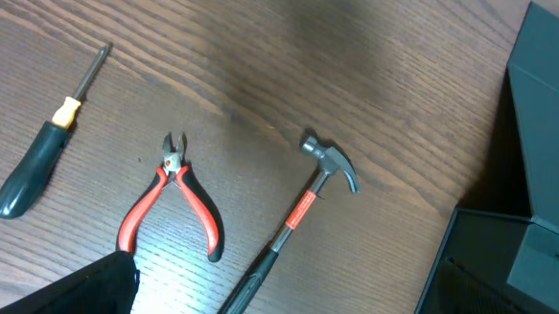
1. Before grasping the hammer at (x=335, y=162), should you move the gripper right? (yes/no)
Yes.
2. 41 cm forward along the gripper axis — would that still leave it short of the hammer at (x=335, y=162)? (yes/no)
No.
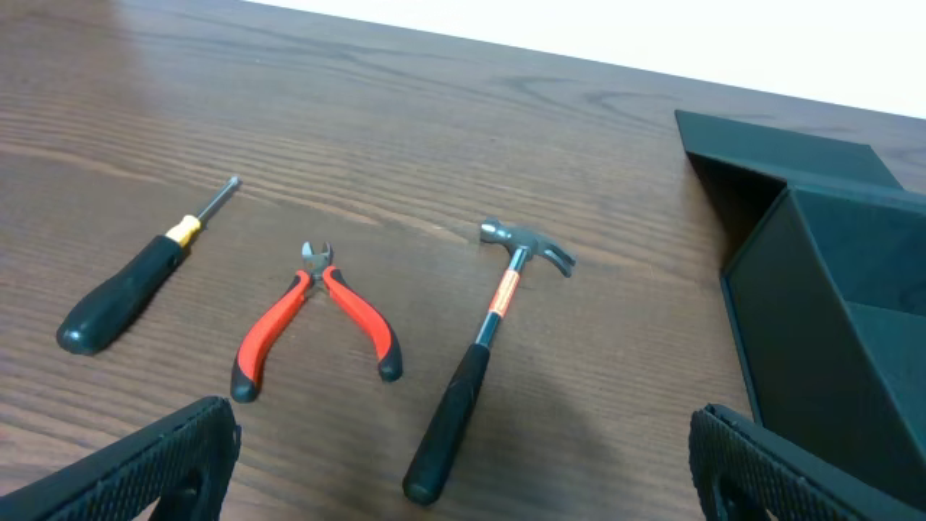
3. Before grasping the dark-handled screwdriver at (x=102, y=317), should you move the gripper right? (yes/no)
No.
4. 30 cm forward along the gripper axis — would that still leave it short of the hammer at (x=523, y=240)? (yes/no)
No.
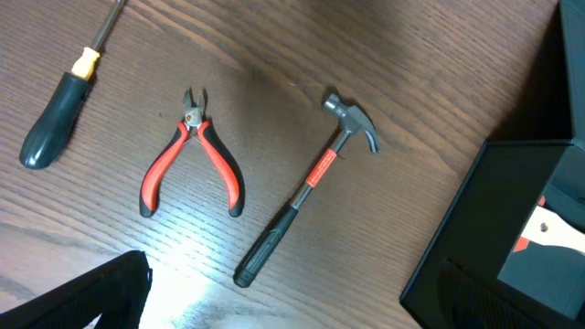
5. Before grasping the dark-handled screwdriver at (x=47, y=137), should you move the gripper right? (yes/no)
No.
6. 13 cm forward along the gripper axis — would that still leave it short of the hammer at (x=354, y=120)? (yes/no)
Yes.
